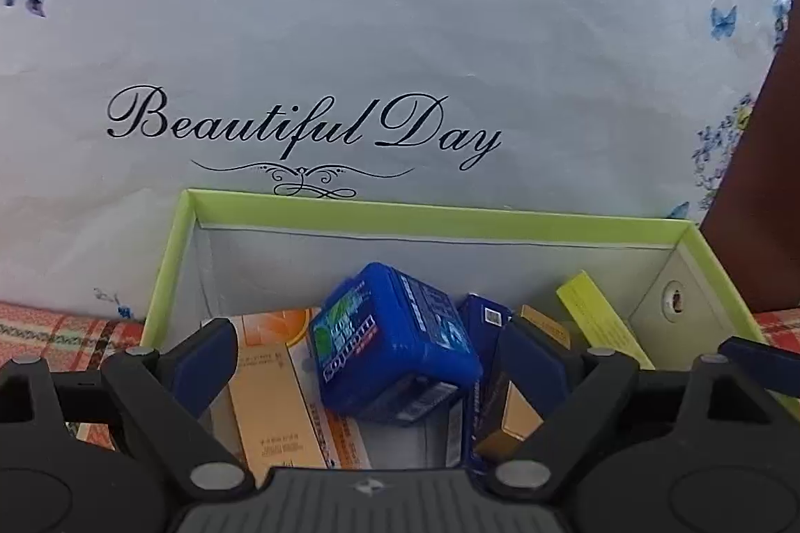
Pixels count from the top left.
To centre the orange carton at <272, 397> in the shot, which way should the camera pan, right or left?
a. left
b. right
a
Sliding the orange carton at <272, 397> straight sideways out of the frame, which way is the shorter trip, left or right?
a. left
b. right
a
